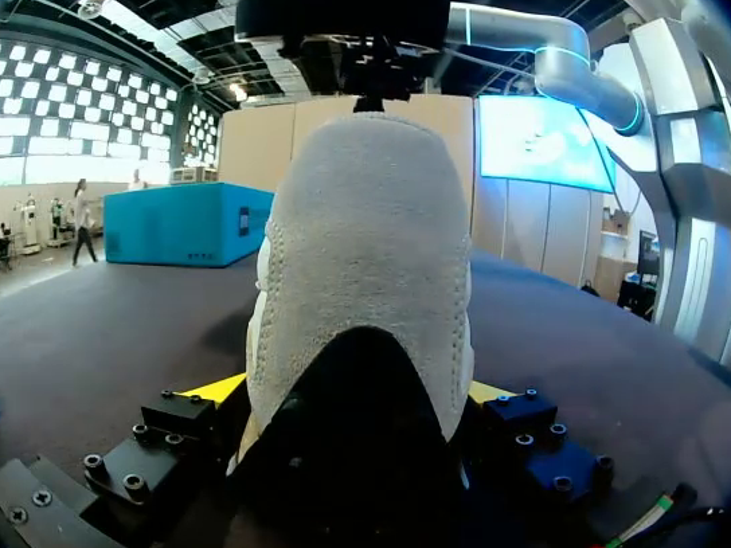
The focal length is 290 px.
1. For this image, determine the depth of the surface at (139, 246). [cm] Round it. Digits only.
40
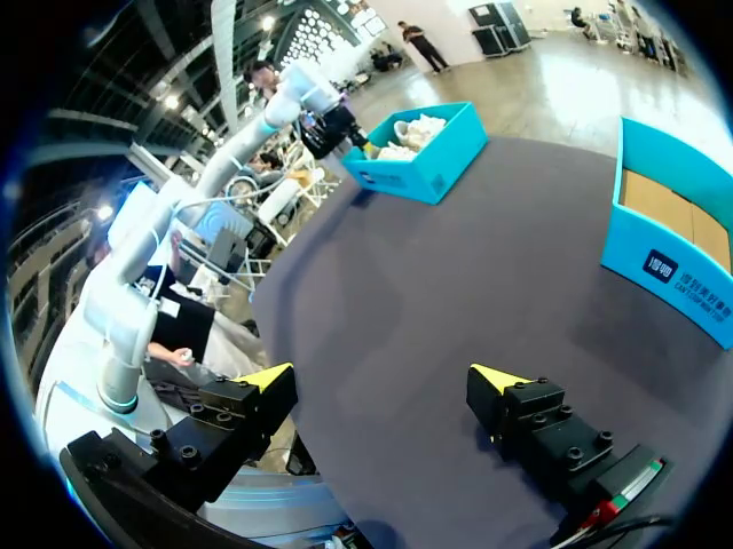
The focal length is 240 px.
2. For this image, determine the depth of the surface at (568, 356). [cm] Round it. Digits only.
26
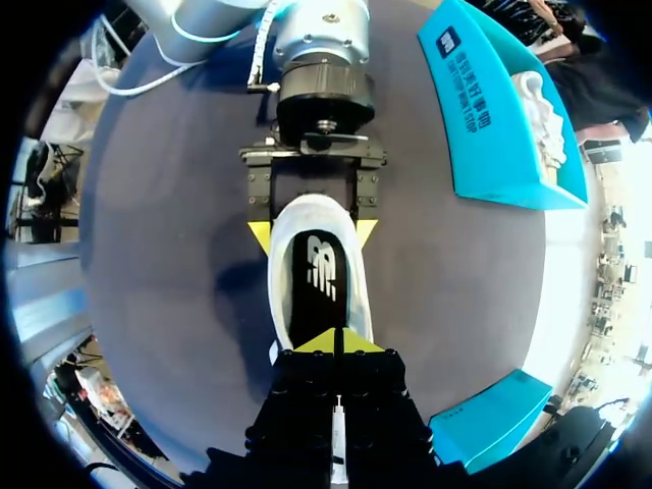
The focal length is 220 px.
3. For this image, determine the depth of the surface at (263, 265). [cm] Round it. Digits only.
23
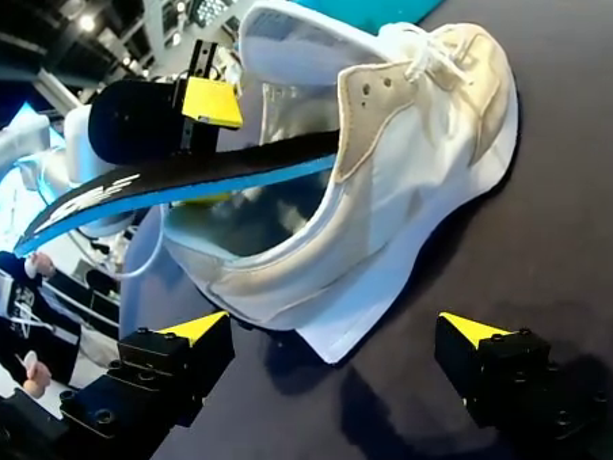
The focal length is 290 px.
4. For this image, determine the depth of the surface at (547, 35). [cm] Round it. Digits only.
17
